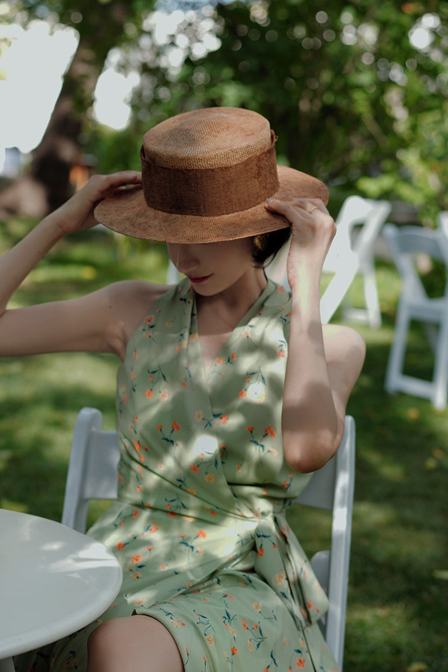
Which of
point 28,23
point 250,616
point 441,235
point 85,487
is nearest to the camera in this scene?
point 250,616

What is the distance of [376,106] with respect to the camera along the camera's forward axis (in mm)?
8124

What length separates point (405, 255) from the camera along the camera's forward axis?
623cm

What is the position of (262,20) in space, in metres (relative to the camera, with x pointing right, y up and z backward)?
(0.29, 2.39, -6.41)

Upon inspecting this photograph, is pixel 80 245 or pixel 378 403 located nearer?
pixel 378 403

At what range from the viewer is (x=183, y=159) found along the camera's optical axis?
176 cm

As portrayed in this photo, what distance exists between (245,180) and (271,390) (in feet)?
1.50

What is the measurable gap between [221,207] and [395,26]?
6086mm

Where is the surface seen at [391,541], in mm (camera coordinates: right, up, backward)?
(750, -920, -3802)

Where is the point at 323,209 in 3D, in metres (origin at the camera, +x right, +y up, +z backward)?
(0.22, 0.28, -1.87)

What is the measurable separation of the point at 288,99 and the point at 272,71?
25cm

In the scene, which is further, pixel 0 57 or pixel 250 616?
pixel 0 57

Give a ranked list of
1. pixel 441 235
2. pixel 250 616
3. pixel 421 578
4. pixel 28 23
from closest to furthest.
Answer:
pixel 250 616 < pixel 421 578 < pixel 441 235 < pixel 28 23

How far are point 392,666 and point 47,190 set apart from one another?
9357mm

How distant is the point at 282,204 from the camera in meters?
1.81

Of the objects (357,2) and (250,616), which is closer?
(250,616)

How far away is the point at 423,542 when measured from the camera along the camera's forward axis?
3.81 meters

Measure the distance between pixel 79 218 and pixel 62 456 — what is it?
2.60 metres

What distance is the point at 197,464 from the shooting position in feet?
5.95

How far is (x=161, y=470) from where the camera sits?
185cm

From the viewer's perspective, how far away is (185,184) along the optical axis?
178cm

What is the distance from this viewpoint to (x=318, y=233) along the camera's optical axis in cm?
180

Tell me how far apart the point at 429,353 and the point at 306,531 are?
3773 mm
